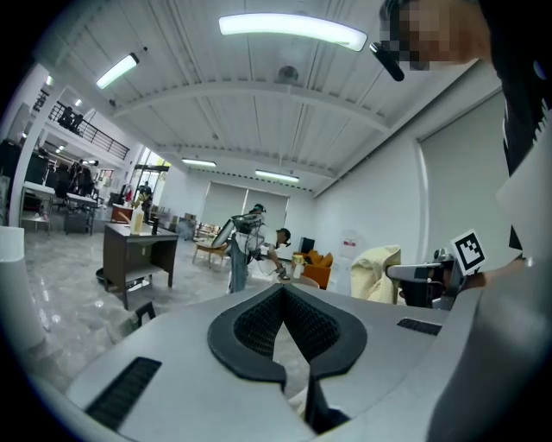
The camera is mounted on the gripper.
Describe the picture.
A wide-angle view from a gripper with black textured jaws shows a bright, white-walled workspace with people, desks and chairs, and a person close by at the upper right.
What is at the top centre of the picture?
It is a long, lit ceiling light.
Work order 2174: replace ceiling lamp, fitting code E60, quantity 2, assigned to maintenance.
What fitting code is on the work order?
The fitting code is E60.
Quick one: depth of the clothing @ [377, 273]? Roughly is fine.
0.2 metres
